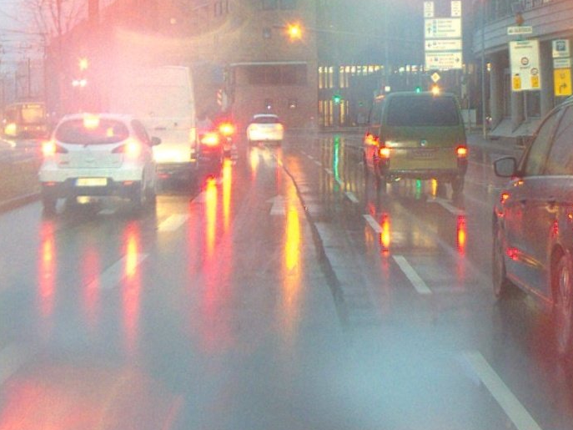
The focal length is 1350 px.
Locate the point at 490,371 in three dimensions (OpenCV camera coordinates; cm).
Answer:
(124, 90, 822)

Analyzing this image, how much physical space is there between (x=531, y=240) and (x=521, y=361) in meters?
0.64

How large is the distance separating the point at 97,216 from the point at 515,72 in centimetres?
3491

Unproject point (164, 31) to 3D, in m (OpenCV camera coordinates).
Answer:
(-6.92, -9.91, 76.14)

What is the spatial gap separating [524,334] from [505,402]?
363 millimetres

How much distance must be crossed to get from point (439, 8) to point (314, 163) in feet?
37.4

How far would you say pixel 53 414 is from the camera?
7257 mm

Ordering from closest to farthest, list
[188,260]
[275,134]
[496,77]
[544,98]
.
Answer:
[188,260], [544,98], [496,77], [275,134]

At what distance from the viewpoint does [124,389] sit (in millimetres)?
7746

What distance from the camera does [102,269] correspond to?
22.1 m

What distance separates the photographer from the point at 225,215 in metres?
52.8

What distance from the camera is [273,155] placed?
65794 mm

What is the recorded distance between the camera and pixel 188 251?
2931 centimetres

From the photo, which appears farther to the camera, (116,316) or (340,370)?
(116,316)

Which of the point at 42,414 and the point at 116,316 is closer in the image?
the point at 42,414

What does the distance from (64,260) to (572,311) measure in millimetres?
15564

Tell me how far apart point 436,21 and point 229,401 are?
72.6 m

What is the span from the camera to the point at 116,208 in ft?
71.0

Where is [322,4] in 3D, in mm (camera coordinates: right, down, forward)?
(2102, -11783, 78734)

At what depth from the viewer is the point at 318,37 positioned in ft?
260

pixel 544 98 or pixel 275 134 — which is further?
pixel 275 134

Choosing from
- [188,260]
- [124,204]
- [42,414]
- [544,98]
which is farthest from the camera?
[544,98]

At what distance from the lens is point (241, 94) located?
52626 millimetres
